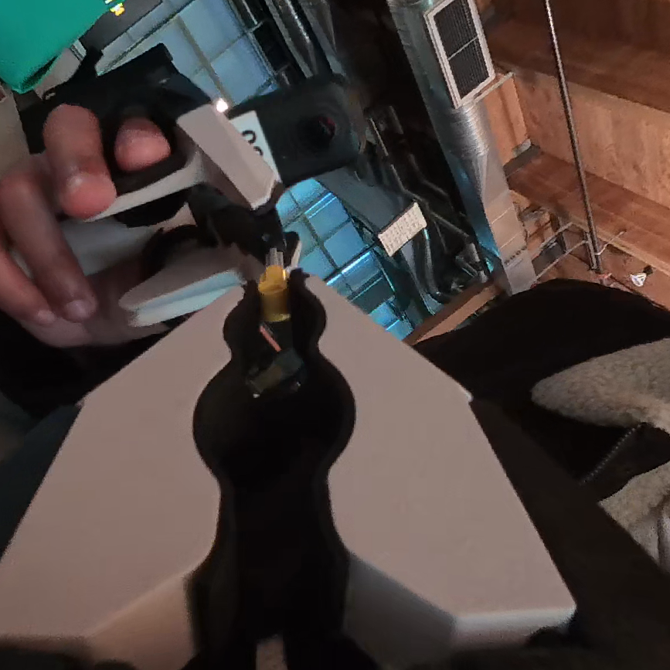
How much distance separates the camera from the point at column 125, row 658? 63 mm
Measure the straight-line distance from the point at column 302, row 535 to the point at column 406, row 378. 313 mm
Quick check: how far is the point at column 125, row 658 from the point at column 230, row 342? 57 mm
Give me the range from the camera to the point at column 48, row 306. 243 mm
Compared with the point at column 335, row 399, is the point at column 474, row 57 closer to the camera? nope
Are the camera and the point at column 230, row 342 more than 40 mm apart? yep
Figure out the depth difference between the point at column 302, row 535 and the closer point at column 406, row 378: 288 mm
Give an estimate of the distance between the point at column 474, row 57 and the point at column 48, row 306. 4319 mm
